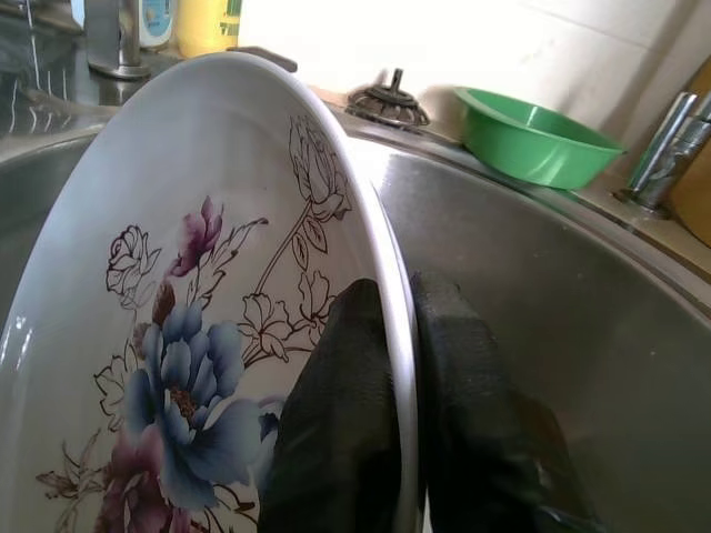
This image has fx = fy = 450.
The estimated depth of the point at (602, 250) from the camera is 0.313 m.
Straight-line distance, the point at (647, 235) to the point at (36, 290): 0.385 m.
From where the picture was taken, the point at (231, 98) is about 0.133 m away.
